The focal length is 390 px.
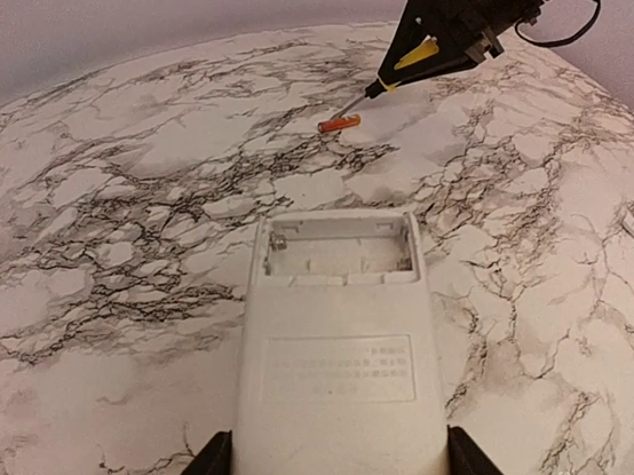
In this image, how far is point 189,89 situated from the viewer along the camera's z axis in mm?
401

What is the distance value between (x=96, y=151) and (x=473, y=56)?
34.3cm

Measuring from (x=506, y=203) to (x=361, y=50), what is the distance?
30.9 cm

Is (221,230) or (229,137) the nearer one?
(221,230)

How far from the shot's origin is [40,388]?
18.6 centimetres

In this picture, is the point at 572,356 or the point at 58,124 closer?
the point at 572,356

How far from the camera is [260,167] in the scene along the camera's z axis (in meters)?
0.320

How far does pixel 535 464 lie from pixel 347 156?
0.280m

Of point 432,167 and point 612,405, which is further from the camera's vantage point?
point 432,167

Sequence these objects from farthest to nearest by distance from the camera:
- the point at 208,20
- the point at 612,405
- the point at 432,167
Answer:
the point at 208,20 → the point at 432,167 → the point at 612,405

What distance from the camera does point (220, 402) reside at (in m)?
0.197

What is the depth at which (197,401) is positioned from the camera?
0.642ft

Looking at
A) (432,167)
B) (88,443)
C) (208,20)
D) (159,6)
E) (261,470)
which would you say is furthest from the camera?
(208,20)

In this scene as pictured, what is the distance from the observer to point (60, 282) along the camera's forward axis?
0.236 metres

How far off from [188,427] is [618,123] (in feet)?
2.246

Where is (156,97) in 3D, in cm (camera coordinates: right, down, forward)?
(-18.0, -15.6, 39.0)

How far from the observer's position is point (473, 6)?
23.8 cm

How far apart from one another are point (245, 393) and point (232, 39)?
0.531 m

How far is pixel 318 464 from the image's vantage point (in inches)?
3.04

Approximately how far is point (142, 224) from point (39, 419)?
0.158 m

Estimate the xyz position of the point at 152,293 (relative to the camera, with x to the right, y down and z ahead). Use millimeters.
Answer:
(-108, 36, 237)

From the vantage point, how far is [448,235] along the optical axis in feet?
0.938

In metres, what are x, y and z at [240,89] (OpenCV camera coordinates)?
(-0.085, -0.163, 0.402)
